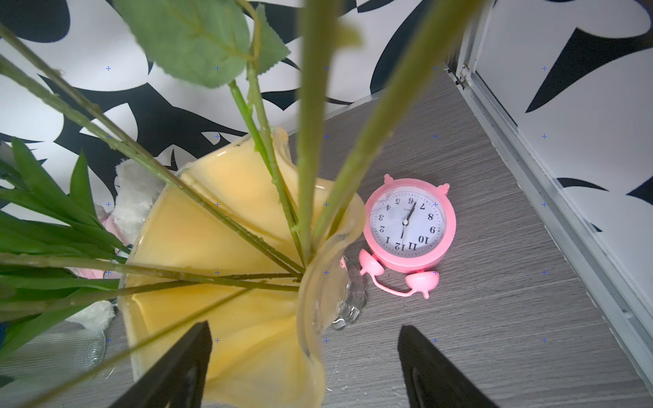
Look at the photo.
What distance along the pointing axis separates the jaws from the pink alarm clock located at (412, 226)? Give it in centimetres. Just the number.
18.0
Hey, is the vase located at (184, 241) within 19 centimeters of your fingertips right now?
Yep.
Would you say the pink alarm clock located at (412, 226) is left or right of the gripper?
right
